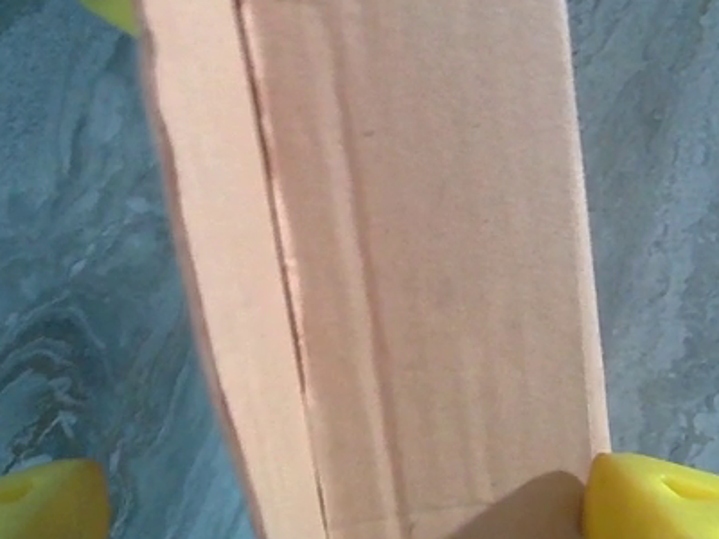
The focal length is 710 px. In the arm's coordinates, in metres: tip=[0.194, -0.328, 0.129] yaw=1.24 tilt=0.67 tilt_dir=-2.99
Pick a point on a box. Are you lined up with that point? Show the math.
Box: pixel (416, 159)
Where the gripper would land, going straight down: (344, 498)
Gap right in the picture ~ 0.014 m
Gap up in the picture ~ 0.041 m
Picture right, in the arm's axes = (cos(yaw), sin(yaw)) = (cos(1.24), sin(1.24)) = (0.325, 0.946)
Picture up, in the arm's axes = (-sin(yaw), cos(yaw)) = (-0.946, 0.325)
Move = gap right * picture right + gap up * picture up = 0.014 * (0.325, 0.946) + 0.041 * (-0.946, 0.325) = (-0.034, 0.027) m
New position = tip + move = (0.194, -0.328) + (-0.034, 0.027) = (0.160, -0.301) m
Distance to move = sqrt((-0.034)**2 + 0.027**2) = 0.043 m
Lined up (within 0.02 m)? 0.043 >= 0.02, so no
